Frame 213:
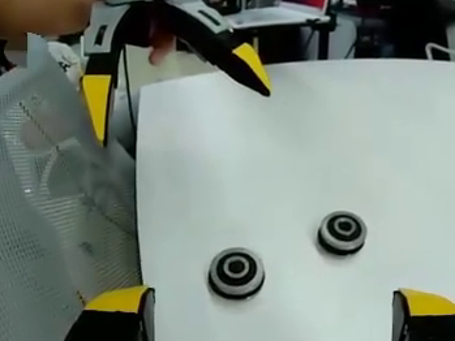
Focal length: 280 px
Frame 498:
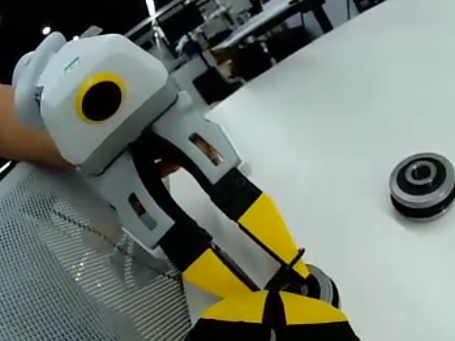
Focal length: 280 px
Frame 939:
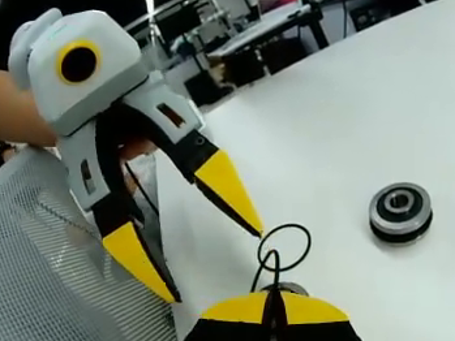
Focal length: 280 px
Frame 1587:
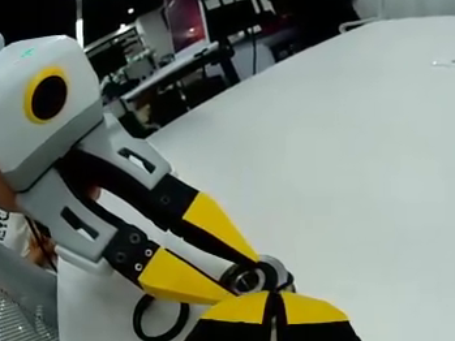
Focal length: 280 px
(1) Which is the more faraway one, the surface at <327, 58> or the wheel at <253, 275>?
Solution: The surface at <327, 58>.
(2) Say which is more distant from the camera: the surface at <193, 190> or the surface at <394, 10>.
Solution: The surface at <394, 10>.
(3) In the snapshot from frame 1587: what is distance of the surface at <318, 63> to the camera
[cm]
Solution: ~53.3 cm.
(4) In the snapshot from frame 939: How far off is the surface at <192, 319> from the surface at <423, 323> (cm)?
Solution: ~15.0 cm.
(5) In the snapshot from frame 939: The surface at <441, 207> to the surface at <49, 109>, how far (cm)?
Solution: ~25.5 cm.
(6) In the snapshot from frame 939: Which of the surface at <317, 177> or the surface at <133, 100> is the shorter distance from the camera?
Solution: The surface at <133, 100>.
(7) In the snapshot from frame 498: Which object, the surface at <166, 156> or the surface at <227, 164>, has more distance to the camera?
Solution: The surface at <166, 156>.
